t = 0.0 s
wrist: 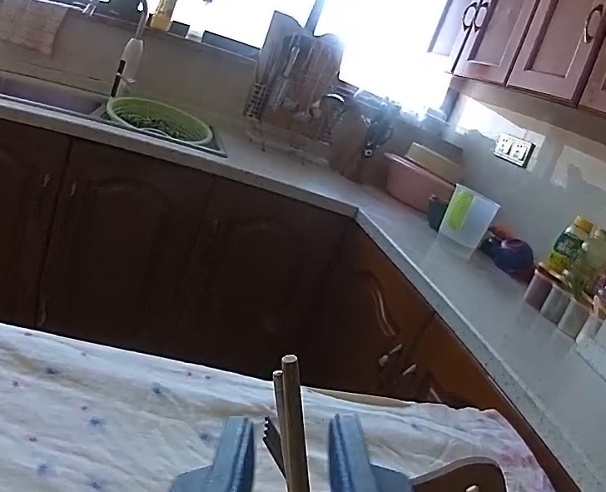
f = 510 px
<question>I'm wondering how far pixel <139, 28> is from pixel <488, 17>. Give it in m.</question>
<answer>about 1.08 m</answer>
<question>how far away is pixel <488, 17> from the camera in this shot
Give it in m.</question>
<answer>about 1.44 m</answer>
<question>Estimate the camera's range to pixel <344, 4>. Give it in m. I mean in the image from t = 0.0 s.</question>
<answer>about 1.81 m</answer>
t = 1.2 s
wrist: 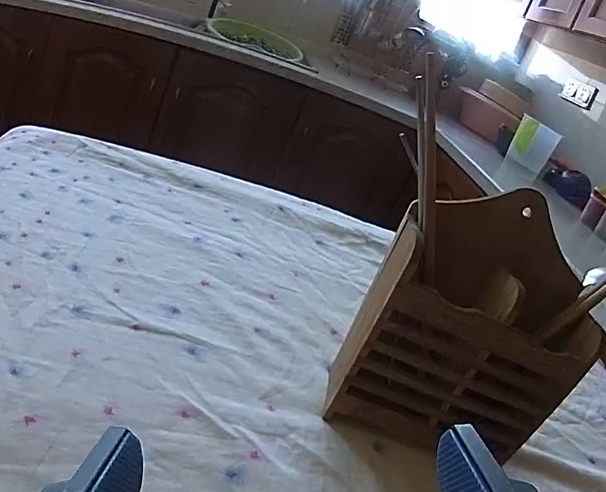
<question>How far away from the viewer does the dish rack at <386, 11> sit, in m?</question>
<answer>about 1.55 m</answer>
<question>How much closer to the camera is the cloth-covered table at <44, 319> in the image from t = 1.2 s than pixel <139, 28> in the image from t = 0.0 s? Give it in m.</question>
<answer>1.12 m</answer>
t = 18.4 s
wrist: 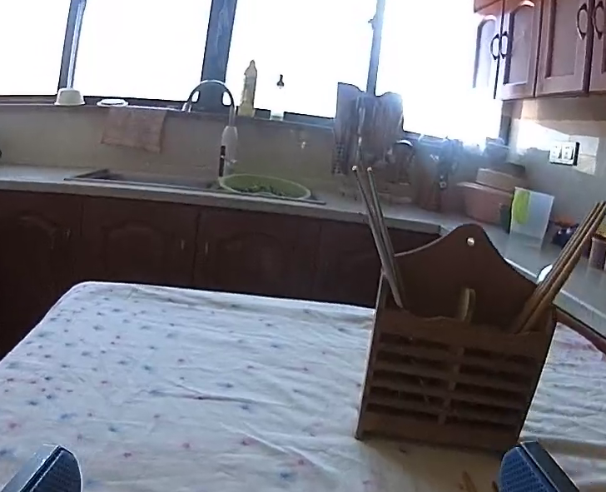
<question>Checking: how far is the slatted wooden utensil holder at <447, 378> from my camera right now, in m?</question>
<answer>about 0.39 m</answer>
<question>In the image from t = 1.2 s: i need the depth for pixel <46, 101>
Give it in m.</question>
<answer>about 1.24 m</answer>
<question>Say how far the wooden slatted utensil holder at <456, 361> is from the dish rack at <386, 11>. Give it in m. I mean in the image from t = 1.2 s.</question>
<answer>about 1.52 m</answer>
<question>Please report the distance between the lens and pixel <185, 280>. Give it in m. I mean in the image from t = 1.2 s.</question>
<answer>about 0.40 m</answer>
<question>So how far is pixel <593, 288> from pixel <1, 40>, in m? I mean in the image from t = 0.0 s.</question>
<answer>about 1.86 m</answer>
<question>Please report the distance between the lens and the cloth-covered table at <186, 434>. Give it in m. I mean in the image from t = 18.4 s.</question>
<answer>about 0.37 m</answer>
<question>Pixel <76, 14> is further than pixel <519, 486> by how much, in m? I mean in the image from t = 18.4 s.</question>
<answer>about 1.87 m</answer>
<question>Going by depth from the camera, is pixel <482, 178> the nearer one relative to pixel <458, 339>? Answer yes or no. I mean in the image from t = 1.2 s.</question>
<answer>no</answer>
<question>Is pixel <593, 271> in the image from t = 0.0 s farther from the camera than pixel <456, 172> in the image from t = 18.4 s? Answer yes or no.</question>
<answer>no</answer>
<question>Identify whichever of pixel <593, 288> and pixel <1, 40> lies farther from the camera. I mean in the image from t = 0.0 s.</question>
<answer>pixel <1, 40></answer>
